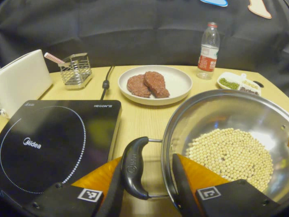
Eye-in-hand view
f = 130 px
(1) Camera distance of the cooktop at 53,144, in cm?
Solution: 14.8 cm
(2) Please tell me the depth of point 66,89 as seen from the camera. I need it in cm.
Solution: 39.4 cm
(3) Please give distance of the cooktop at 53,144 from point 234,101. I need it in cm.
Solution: 33.6 cm
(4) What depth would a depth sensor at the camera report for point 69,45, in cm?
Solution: 43.8 cm
